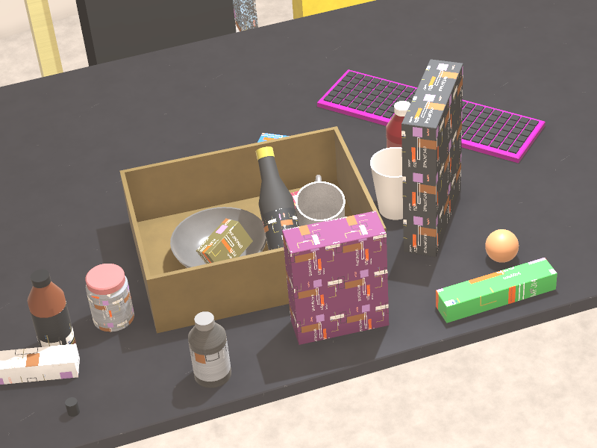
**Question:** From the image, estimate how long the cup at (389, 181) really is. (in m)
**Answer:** 0.12

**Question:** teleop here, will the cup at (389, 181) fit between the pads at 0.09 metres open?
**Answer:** yes

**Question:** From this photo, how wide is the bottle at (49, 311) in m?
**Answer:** 0.06

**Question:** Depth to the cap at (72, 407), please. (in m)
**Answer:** 2.02

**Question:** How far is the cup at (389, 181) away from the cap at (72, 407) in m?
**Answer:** 0.67

